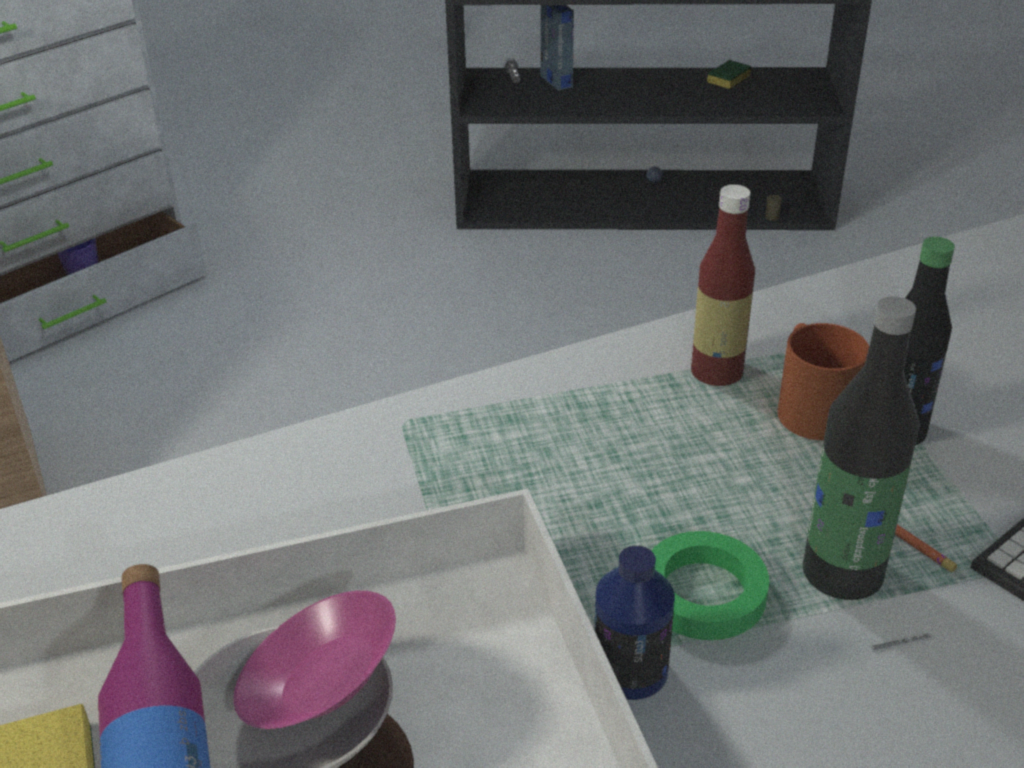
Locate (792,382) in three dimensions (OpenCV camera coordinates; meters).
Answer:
(0.295, -0.002, 1.334)

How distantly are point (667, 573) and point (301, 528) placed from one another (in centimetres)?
36.3

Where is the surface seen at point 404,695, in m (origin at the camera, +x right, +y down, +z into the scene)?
(-0.092, 0.268, 1.090)

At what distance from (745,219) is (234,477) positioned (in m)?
0.597

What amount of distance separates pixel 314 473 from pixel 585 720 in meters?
0.418

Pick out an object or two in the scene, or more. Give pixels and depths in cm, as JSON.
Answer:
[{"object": "plate", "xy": [315, 660], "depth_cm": 105.7}, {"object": "bottle", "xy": [636, 622], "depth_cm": 102.8}]

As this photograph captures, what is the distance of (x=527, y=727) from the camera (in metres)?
1.062

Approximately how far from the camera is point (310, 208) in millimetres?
3080

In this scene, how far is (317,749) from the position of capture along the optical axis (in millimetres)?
1014

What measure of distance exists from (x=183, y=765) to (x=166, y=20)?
3.576 m

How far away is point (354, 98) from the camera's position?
357.0 cm

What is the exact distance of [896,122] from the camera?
3.395 meters

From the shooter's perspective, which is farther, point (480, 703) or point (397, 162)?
point (397, 162)

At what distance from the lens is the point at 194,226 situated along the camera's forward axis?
2.748 meters

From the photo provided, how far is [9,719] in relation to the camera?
107.7 cm

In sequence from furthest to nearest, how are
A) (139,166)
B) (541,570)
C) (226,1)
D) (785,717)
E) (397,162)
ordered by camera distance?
(226,1)
(397,162)
(139,166)
(541,570)
(785,717)

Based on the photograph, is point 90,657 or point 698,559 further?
point 698,559

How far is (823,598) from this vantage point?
1.175 meters
